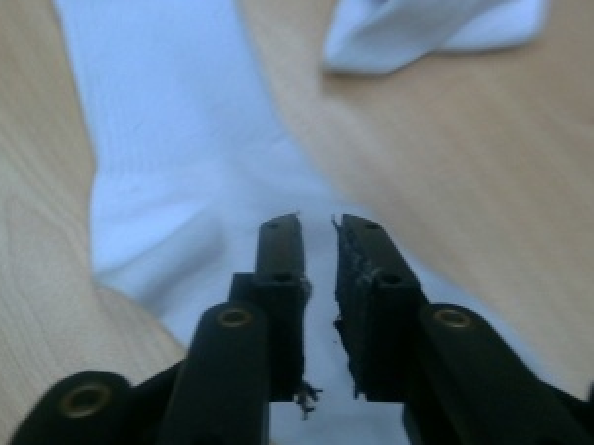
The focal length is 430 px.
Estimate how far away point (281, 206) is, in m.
0.161
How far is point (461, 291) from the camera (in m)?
0.161
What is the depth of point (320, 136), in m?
0.170
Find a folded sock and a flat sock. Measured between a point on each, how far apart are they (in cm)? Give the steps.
Folded sock: pixel (428, 28), depth: about 18.0 cm
Flat sock: pixel (155, 146), depth: about 16.1 cm
Gap in the image plane: about 12.3 cm
Depth gap = 18.0 - 16.1 = 1.9 cm
Total distance = sqrt(gap in the image plane^2 + depth gap^2) = sqrt(12.3^2 + 1.9^2) = 12.4 cm
